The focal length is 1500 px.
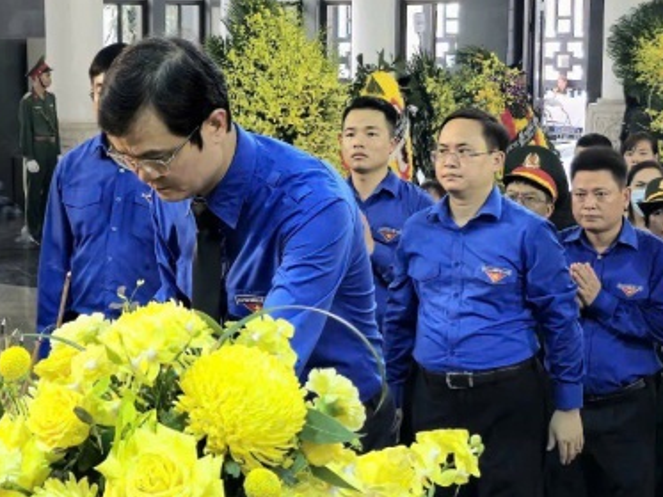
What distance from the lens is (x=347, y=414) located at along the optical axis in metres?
1.63

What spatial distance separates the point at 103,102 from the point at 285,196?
49cm

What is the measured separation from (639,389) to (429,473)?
3.41m

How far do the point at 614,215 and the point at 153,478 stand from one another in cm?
387

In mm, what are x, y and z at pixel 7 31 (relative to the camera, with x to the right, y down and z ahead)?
(-3542, -2389, 16241)

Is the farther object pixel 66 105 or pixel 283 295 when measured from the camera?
pixel 66 105

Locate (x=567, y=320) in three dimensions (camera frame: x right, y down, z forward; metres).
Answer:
(0.71, 0.22, 4.61)

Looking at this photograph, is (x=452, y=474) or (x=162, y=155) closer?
(x=452, y=474)

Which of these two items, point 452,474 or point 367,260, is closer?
point 452,474

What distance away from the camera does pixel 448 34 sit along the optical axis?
69.6ft

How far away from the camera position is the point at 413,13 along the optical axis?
851 inches

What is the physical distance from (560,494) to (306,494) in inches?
146

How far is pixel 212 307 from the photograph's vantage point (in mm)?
2799

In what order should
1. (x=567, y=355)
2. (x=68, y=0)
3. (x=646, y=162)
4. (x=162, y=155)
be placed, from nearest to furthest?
(x=162, y=155)
(x=567, y=355)
(x=646, y=162)
(x=68, y=0)

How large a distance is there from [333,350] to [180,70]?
2.74 feet

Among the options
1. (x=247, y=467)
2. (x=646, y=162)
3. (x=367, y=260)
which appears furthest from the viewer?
(x=646, y=162)

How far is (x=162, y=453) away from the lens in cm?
145

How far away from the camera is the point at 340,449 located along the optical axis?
163 cm

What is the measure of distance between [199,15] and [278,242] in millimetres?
17790

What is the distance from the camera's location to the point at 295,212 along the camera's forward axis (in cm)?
270

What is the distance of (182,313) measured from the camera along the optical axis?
1.62 m

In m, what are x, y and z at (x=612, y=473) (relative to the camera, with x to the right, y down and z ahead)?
(0.92, 0.74, 5.08)

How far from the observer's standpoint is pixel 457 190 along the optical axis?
468 cm
